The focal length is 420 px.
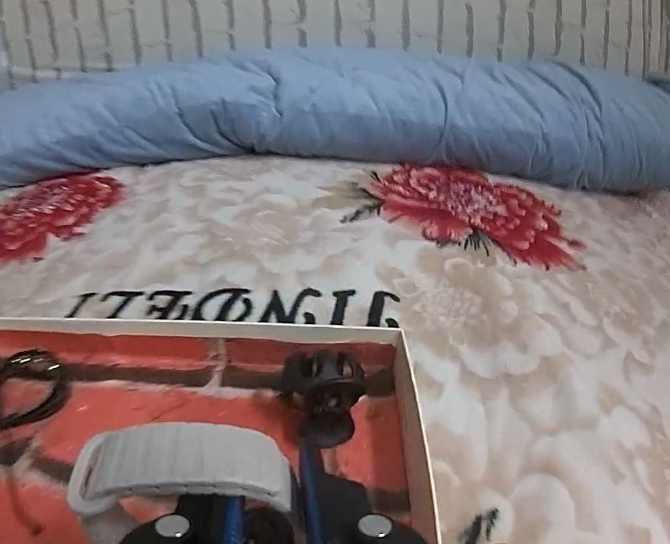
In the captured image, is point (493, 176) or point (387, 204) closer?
point (387, 204)

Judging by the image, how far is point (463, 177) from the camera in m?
0.585

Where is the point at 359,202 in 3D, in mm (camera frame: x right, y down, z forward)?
(29, -81, 491)

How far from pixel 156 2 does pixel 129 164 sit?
1.785 ft

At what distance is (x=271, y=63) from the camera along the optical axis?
0.639 metres

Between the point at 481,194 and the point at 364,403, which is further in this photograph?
the point at 481,194

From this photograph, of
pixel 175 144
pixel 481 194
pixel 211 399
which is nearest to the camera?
pixel 211 399

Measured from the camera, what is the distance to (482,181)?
0.579 m

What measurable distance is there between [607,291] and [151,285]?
17.34 inches

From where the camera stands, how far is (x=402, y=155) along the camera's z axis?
1.961ft

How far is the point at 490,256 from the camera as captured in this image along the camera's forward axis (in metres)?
0.390

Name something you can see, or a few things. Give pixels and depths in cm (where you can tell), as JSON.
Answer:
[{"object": "rolled blue duvet", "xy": [302, 115], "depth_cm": 57.6}, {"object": "black cord bracelet", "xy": [27, 390]}, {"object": "tray", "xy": [417, 435], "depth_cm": 20.2}, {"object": "grey-white strap", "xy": [181, 453], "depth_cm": 8.0}, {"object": "floral blanket", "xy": [578, 435], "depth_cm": 22.5}]

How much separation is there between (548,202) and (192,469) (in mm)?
596

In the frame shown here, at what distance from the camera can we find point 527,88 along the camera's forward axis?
60.7cm

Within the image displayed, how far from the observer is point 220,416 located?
0.232 meters

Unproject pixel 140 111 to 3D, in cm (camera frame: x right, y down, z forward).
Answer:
(-28.6, -25.9, 56.6)

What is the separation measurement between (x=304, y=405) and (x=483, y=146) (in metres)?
0.504

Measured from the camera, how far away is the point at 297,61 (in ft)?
2.123
